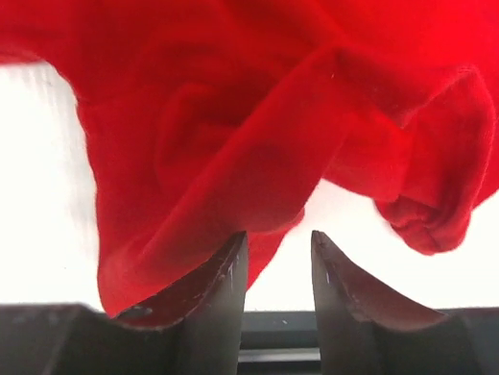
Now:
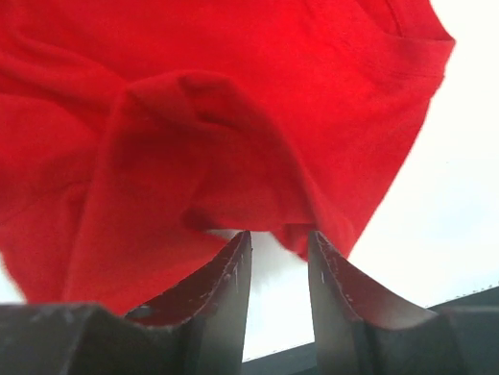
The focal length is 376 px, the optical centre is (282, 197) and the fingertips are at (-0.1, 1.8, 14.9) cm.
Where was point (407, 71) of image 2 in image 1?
out of view
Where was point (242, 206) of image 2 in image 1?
[362, 169]
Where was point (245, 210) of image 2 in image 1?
[362, 173]
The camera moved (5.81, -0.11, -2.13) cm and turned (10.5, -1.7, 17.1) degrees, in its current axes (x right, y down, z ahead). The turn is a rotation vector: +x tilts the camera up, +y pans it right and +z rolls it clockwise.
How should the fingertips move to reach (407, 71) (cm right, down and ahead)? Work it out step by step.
Same point in image 1: out of view, so can't triangulate
Depth by eye ≈ 19.9 cm
Right of the camera = (x - centre x) * depth / focal length = (407 - 282) * 19.9 / 376 = 6.6 cm
Down from the camera = (y - centre y) * depth / focal length = (71 - 197) * 19.9 / 376 = -6.7 cm
From the fingertips = (right, down, depth) - fingertips = (6.6, -6.7, 19.9) - (-0.1, 1.8, 14.9) = (6.7, -8.5, 5.0) cm
If I closed now, would that point be between the fingertips? no
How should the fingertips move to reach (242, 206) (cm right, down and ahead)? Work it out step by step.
Same point in image 1: (362, 169)
Lens distortion: small
Without the rotation = (362, 169) rotated by (-10.5, 1.7, -17.1) degrees = (372, 213)
Disparity in x = 372 - 242 = 130 px
Pixels from centre = 372 - 282 = 90 px
Depth = (focal length * move right - pixels from centre * move ahead) / disparity = (376 * 5.81 - 90 * (-2.13)) / 130 = (2184.56 - (-191.7)) / 130 = 2376.26 / 130 = 18.3 cm
Right of the camera = (x - centre x) * depth / focal length = (242 - 282) * 18.3 / 376 = -1.9 cm
Down from the camera = (y - centre y) * depth / focal length = (206 - 197) * 18.3 / 376 = 0.4 cm
From the fingertips = (right, down, depth) - fingertips = (-1.9, 0.4, 18.3) - (-0.1, 1.8, 14.9) = (-1.8, -1.4, 3.4) cm
If I closed now, would that point be between the fingertips? no
